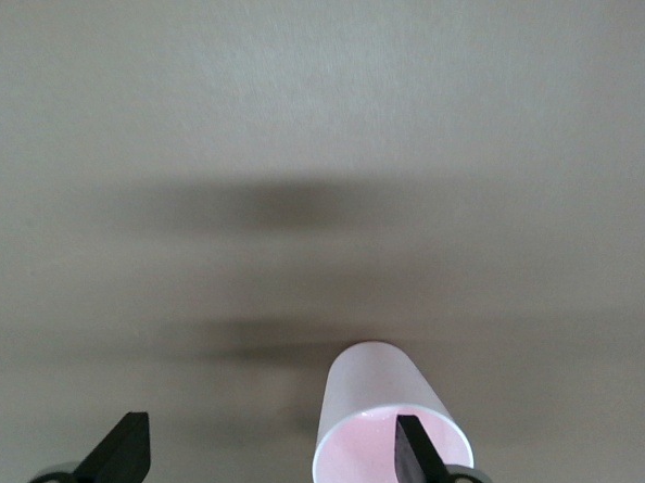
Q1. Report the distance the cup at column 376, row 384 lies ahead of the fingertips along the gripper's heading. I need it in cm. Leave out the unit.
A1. 4.5

